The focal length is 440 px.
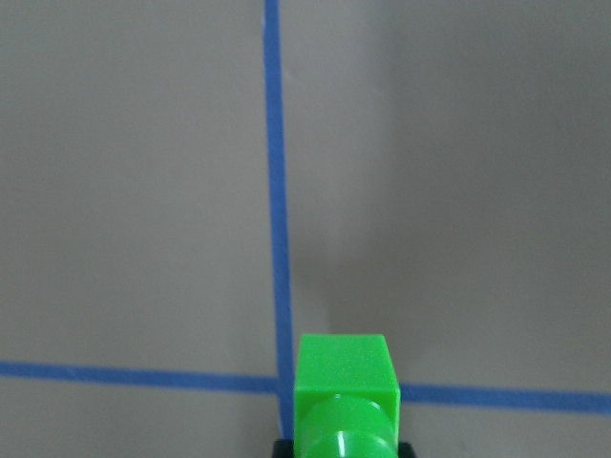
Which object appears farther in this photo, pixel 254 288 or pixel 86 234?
pixel 86 234

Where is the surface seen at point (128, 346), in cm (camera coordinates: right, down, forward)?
(-10.6, 7.1, 26.2)

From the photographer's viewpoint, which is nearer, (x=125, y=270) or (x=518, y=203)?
(x=518, y=203)

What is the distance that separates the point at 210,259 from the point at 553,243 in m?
0.182

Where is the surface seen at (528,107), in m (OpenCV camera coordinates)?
(0.113, -0.061, 0.225)

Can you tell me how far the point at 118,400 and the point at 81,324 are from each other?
51 millimetres

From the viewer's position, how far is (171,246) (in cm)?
25.6

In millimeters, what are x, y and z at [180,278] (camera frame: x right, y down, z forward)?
(-73, 29, 255)

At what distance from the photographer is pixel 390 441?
14.3 cm

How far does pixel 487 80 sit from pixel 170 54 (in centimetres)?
17.7

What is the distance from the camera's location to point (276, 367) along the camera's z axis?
245mm

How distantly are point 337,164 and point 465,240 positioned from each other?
0.078 meters

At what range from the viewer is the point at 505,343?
22.7cm

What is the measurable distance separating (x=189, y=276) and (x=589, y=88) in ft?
0.764

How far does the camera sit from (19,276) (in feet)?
0.905

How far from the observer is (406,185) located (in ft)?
0.767

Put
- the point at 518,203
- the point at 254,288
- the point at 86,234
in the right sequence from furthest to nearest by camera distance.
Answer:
1. the point at 86,234
2. the point at 254,288
3. the point at 518,203

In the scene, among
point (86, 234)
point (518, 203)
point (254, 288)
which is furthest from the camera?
point (86, 234)

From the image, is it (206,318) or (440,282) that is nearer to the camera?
(440,282)

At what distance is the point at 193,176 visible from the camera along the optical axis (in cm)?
25.4

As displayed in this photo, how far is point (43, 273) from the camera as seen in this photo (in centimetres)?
27.2

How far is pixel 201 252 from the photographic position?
0.829ft

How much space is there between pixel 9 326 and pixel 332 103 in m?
0.243
